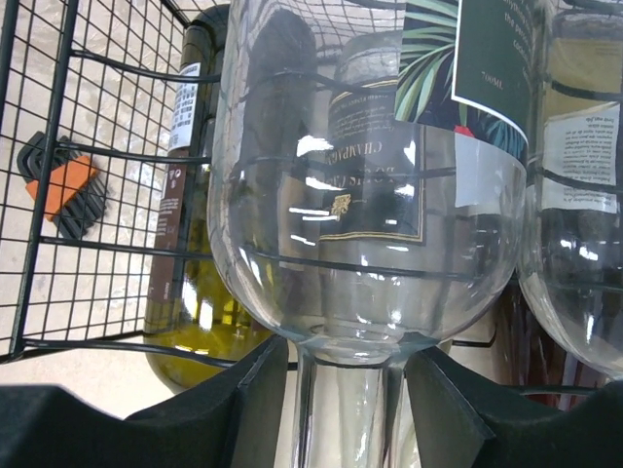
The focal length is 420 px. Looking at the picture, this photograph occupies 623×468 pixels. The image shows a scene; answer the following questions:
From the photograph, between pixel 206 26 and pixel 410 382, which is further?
pixel 206 26

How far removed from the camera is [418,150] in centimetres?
9.5

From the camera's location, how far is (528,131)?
106 millimetres

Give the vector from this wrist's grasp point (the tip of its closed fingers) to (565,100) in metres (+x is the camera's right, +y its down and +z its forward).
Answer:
(0.102, -0.097, 0.034)

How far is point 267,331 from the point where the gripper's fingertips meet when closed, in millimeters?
84

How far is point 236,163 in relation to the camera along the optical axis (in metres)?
0.11

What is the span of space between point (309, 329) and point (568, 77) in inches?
6.56

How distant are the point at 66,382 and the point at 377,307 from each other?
29.4cm

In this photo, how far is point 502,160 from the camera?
0.321 ft

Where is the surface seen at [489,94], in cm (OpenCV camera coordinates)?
(4.1, -3.2, 9.4)

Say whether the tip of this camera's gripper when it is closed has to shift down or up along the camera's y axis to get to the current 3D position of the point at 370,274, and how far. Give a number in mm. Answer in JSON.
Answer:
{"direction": "up", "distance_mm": 28}

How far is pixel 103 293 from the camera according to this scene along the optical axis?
314 mm

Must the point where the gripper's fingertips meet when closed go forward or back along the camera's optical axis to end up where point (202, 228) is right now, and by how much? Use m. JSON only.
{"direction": "forward", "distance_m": 0.072}

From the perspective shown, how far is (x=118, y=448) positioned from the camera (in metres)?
0.05

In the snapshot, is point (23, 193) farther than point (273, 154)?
Yes

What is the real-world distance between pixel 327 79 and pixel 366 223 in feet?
0.12

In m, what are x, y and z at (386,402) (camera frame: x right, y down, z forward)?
(0.022, 0.048, 0.118)

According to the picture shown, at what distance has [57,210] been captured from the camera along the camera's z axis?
1.042 feet

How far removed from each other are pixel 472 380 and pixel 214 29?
220 millimetres

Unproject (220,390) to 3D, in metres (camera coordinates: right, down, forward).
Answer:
(-0.019, 0.032, 0.089)

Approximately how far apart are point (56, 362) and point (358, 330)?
0.29m

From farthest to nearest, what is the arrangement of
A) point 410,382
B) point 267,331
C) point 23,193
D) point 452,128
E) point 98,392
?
point 23,193 > point 98,392 > point 267,331 > point 410,382 > point 452,128

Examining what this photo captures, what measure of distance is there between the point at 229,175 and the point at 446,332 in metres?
0.07

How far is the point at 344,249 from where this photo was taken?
0.10 metres

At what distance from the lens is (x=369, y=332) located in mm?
105

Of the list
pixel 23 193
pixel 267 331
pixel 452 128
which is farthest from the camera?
pixel 23 193

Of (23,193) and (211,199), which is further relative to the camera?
(23,193)
